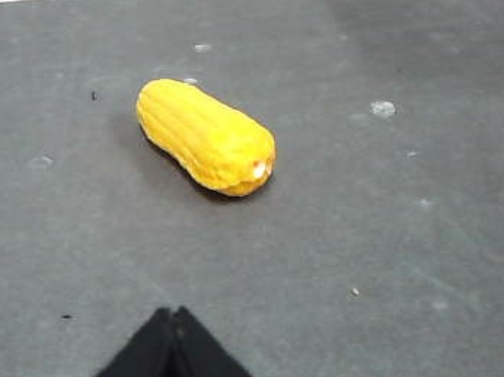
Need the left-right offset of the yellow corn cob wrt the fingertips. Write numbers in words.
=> Two centimetres to the right
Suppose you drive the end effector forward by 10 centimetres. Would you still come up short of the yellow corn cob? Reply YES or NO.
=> YES
